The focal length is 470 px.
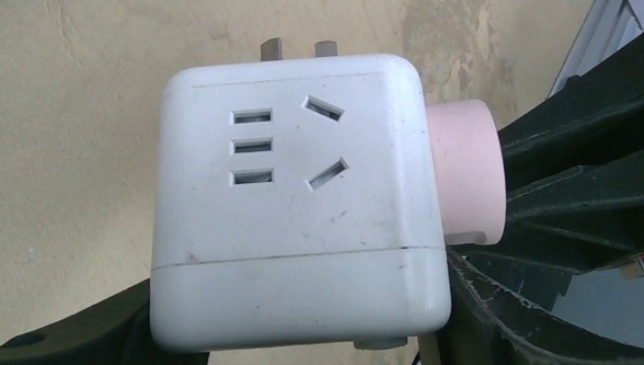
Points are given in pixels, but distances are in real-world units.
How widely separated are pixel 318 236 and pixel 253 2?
0.26 meters

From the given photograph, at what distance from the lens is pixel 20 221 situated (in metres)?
0.23

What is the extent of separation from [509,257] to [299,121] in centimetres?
11.0

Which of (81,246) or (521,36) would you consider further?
(521,36)

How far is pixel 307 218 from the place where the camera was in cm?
8.7

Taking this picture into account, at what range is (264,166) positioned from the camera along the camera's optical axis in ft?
0.30

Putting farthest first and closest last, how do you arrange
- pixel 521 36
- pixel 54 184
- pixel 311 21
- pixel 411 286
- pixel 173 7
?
pixel 521 36
pixel 311 21
pixel 173 7
pixel 54 184
pixel 411 286

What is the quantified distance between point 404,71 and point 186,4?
0.22 m

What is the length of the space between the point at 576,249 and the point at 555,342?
0.352 ft

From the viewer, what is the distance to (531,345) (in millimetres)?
71

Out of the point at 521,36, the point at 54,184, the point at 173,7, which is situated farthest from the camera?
the point at 521,36

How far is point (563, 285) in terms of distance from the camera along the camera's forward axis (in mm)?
444

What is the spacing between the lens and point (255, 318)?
0.274 feet

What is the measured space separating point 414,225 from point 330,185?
0.68 inches

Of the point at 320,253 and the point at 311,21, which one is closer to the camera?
the point at 320,253

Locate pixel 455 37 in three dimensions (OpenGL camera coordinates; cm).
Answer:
(11.8, 12.8, -40.7)

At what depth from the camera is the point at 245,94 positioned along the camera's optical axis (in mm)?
97

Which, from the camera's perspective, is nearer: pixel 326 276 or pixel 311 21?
pixel 326 276

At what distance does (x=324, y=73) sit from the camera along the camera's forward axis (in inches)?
3.82

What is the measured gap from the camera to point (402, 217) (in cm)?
8.7

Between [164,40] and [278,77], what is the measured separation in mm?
201

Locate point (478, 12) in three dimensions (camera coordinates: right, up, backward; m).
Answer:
(0.147, 0.160, -0.429)

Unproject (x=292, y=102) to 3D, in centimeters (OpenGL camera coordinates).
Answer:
(-0.6, 1.6, -9.5)
